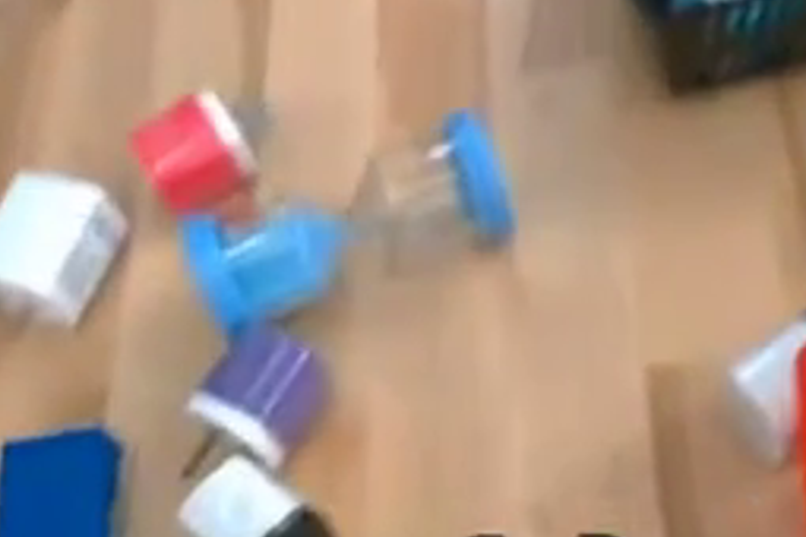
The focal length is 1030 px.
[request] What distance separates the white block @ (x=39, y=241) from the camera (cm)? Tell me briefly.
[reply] Relative to the camera, the white block @ (x=39, y=241) sits at a depth of 34.5 cm.
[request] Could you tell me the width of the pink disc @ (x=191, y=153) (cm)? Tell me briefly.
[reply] The true width of the pink disc @ (x=191, y=153) is 3.7 cm.
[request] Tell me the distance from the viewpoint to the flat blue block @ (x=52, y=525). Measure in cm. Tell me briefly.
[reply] Measured from the camera, the flat blue block @ (x=52, y=525) is 30.9 cm away.
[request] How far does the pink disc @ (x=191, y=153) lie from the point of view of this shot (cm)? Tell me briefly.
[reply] Along the camera's viewing axis, the pink disc @ (x=191, y=153) is 35.4 cm out.
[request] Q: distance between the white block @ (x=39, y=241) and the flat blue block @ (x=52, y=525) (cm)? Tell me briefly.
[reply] From the white block @ (x=39, y=241) to the flat blue block @ (x=52, y=525) it is 10.0 cm.
